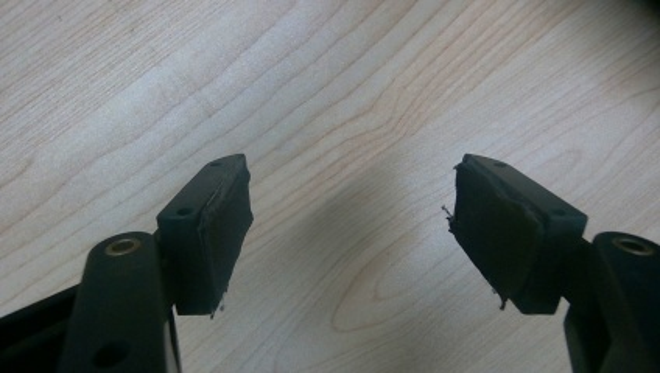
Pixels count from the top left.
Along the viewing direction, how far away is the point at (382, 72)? It's about 5.5 inches away.
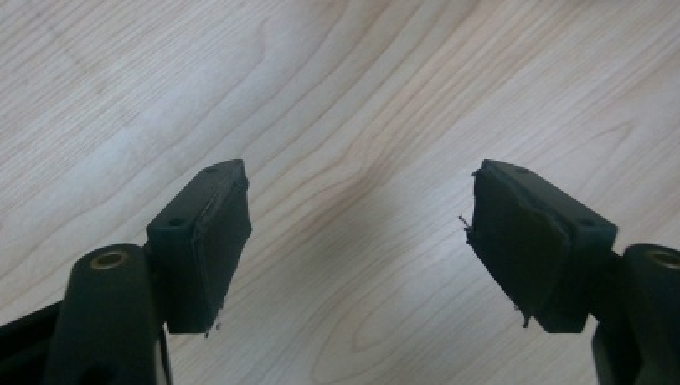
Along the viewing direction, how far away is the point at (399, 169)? It's about 6.1 inches away.
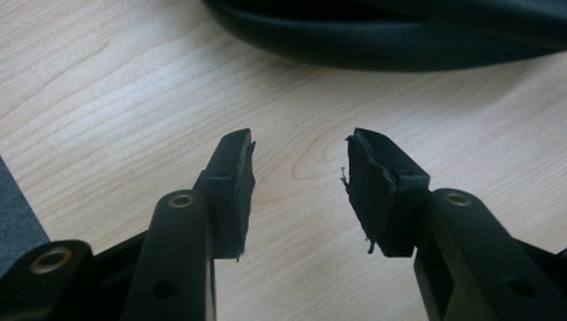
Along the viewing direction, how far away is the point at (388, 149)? It's about 3.7 inches away.
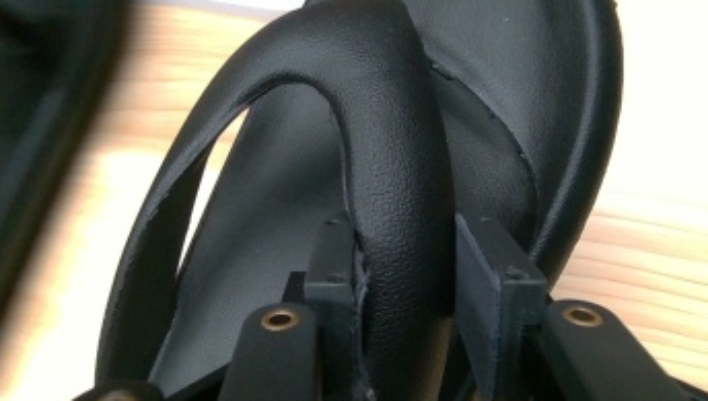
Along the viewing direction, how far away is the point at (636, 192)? It's about 7.1 inches away.
